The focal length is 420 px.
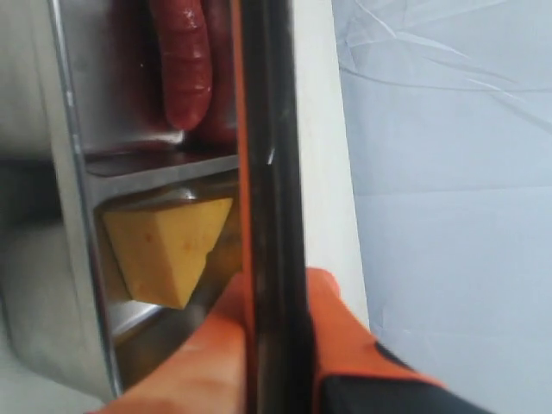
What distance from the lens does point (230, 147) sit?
0.823 feet

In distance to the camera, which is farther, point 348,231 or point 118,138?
point 348,231

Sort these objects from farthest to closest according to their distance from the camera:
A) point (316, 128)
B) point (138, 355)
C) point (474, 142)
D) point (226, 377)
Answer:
point (474, 142) → point (316, 128) → point (138, 355) → point (226, 377)

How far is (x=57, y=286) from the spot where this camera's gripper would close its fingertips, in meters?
0.072

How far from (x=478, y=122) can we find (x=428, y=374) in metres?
0.433

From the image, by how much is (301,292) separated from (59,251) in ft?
0.301

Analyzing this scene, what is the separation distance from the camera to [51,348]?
143 millimetres

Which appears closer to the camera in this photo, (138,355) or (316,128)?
(138,355)

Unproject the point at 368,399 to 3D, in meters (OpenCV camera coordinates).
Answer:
(0.013, 0.030, 0.061)

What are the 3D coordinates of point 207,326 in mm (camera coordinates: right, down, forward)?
(-14, 28, 87)

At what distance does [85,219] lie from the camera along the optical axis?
118mm

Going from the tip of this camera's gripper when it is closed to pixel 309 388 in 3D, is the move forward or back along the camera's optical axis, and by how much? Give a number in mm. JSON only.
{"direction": "back", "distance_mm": 41}

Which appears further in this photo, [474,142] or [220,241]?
[474,142]

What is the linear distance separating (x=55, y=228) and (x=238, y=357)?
8.8 cm

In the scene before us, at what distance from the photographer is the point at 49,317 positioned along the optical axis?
141 mm

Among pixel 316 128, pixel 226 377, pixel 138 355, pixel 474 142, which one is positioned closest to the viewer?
pixel 226 377

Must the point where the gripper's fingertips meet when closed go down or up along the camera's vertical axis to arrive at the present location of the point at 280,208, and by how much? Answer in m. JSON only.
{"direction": "up", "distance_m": 0.030}

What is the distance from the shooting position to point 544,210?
596 millimetres

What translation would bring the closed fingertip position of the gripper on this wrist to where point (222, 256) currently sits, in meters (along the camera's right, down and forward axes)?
(-0.031, 0.004, 0.115)

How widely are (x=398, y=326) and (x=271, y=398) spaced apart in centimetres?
71.8

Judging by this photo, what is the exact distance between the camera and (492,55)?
57.3cm

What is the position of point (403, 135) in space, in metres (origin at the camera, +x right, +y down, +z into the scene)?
(0.195, -0.081, 0.651)

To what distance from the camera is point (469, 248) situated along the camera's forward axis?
65.2 cm

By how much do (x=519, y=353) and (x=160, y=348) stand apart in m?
0.639

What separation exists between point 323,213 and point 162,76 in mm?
320

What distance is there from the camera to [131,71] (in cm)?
22.4

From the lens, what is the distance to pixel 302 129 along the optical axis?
46.4 cm
